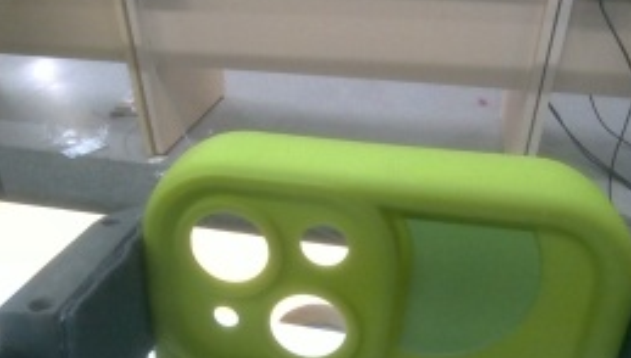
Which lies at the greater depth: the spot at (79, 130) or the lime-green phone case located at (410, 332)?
The spot at (79, 130).
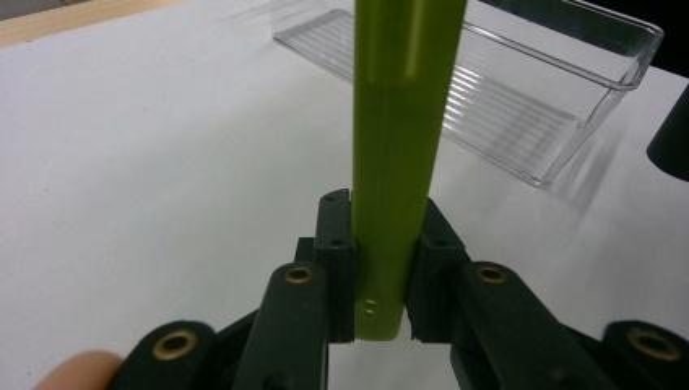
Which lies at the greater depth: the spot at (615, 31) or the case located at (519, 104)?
The case located at (519, 104).
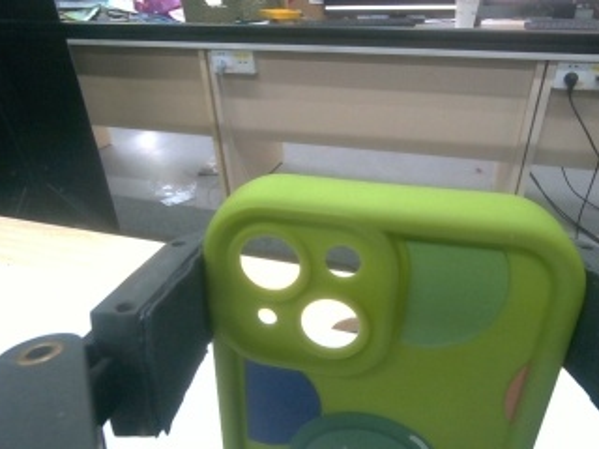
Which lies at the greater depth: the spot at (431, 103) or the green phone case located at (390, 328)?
The spot at (431, 103).
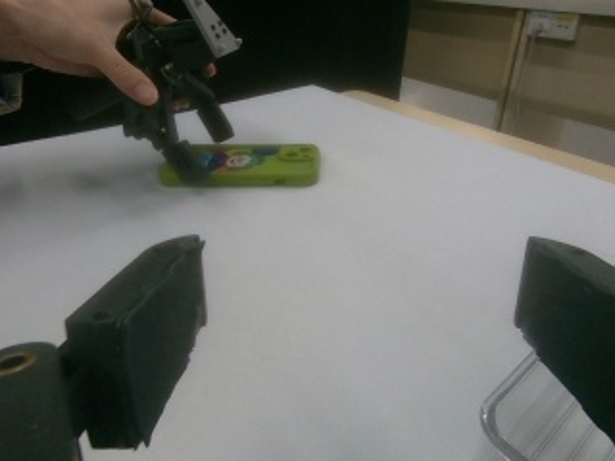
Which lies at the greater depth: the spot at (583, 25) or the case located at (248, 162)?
The spot at (583, 25).
